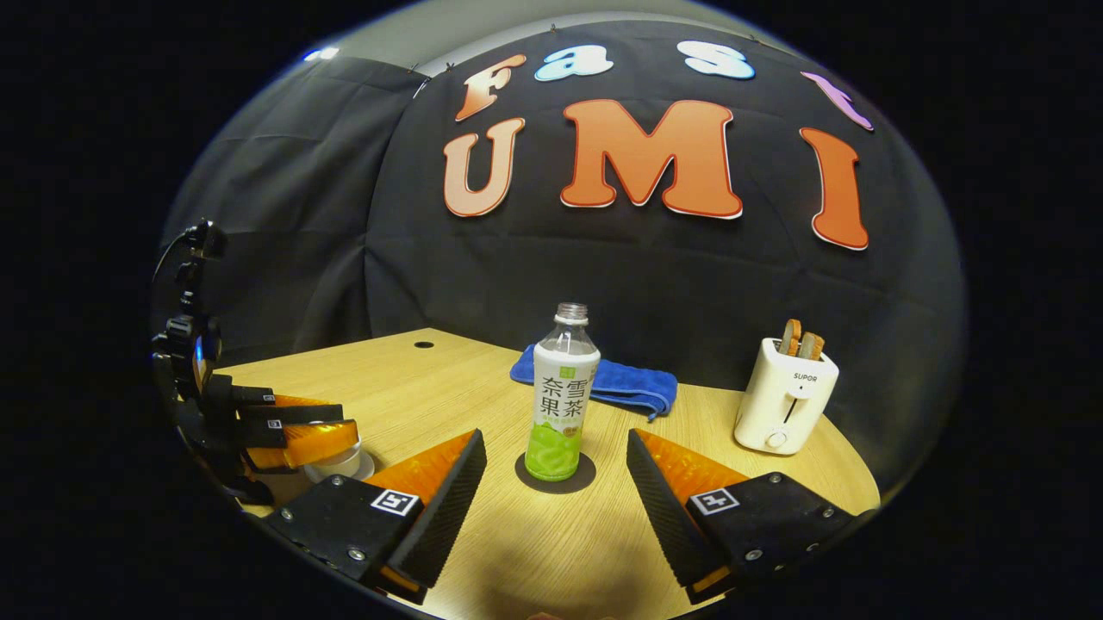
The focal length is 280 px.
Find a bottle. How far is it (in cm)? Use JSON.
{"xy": [561, 395], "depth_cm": 22.3}
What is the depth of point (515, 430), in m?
0.345
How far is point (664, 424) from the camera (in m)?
0.373
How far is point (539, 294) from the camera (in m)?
0.597
